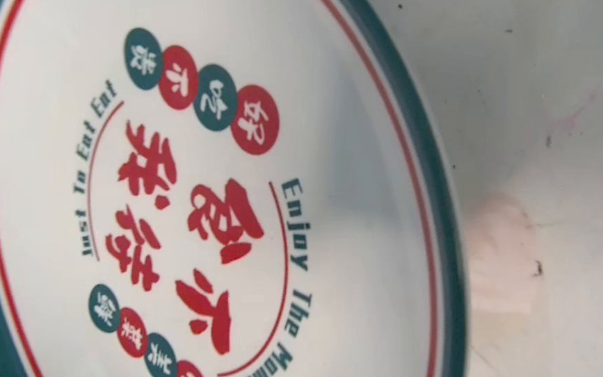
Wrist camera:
Looking through the camera, the top plate at 213,202 is about 16.9 cm away.
From the top plate at 213,202 to point 473,323 it is 9.4 cm.
As for point 296,100 and point 55,307, the farther away is point 55,307.
The real-world distance between point 512,275 and point 71,92 is approximately 17.0 cm.
Of point 71,92 and point 512,275, the one in front from the camera's view is point 512,275.
The estimated depth of point 256,40 from the camera is 14.4 cm.
